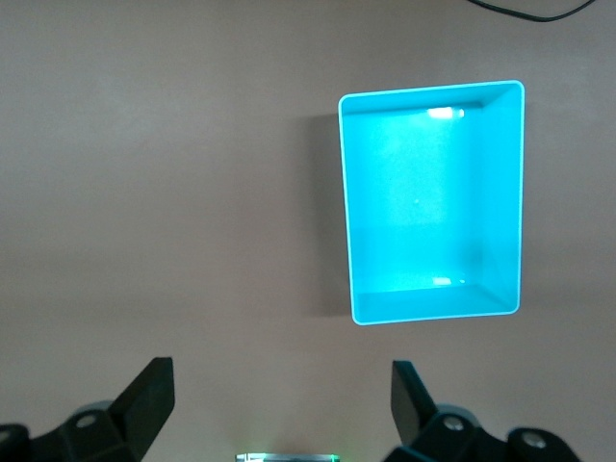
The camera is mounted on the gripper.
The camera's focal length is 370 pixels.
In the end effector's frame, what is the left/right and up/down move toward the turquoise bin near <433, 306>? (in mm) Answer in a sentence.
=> Move 197 mm right and 94 mm down.
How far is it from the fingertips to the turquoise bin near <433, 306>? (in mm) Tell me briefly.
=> Around 435 mm to the turquoise bin near <433, 306>.
